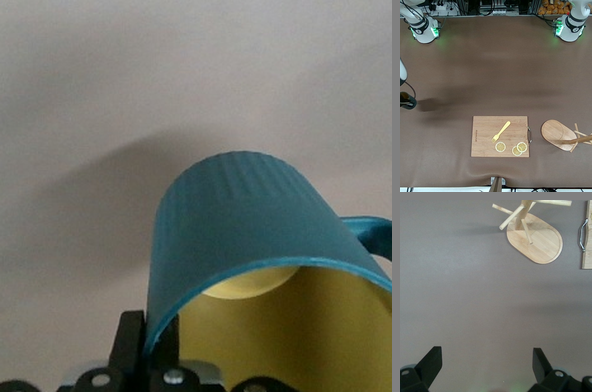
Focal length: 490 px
**i need the depth for the surface at (267, 6)
In cm, please. Digits only.**
28.6

**Which lies at a shorter distance from the camera: the surface at (18, 233) or the teal-green cup near (269, 233)?**
teal-green cup near (269, 233)

**Which would the camera see as farther away: the surface at (391, 336) or the surface at (234, 122)?**
surface at (234, 122)

**depth of the surface at (70, 325)
In cm, please. Digits only.**
37.1

